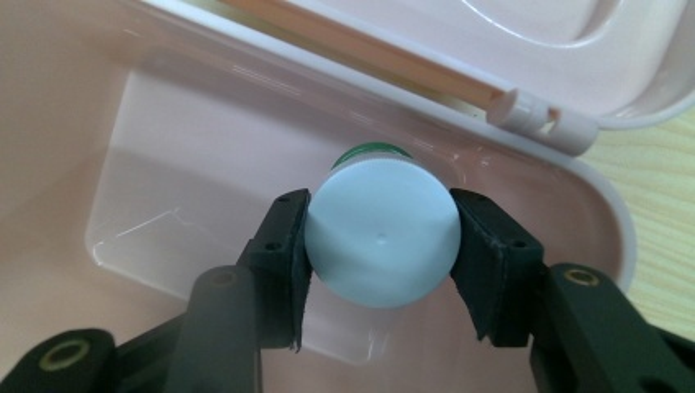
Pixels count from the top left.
The distance of the surface at column 656, row 66 from the bottle at pixel column 381, row 230 is about 8.8 centimetres.
The camera's distance to the surface at column 523, row 138 comes out to 7.9 centimetres.
Of the bottle at pixel column 381, row 230 and the open pink box at pixel column 164, row 189, the more distant from the viewpoint is the open pink box.
The open pink box at pixel column 164, row 189 and the surface at column 366, row 162 sit about 17.2 centimetres from each other.
The estimated depth of the surface at column 656, row 66 from the camera is 9.6 centimetres.
The surface at column 318, row 354 is at a depth of 23.1 centimetres.
The surface at column 512, row 272 is at a depth of 7.2 centimetres.
